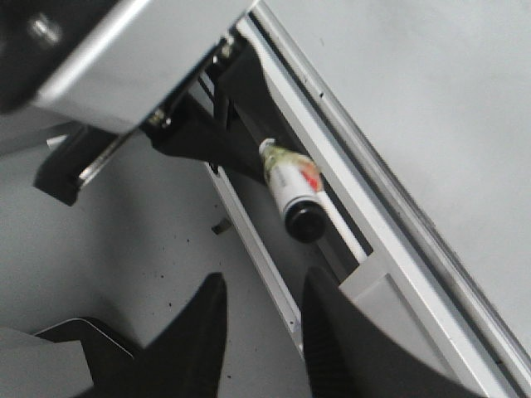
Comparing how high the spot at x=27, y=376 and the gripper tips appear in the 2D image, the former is lower.
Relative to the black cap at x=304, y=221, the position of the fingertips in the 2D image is lower.
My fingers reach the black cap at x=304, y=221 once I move 0.012 m right, 0.014 m up and 0.024 m forward.
